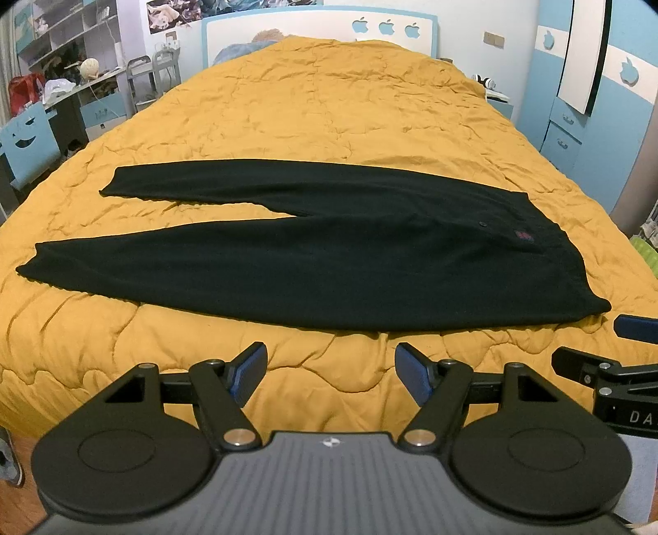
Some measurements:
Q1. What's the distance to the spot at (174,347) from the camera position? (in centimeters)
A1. 26.2 centimeters

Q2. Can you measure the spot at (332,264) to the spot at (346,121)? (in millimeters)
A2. 607 millimeters

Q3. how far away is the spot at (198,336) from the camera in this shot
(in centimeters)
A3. 27.5 centimeters

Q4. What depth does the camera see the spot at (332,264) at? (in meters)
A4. 0.363 meters

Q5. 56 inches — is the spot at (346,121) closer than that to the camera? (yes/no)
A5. Yes

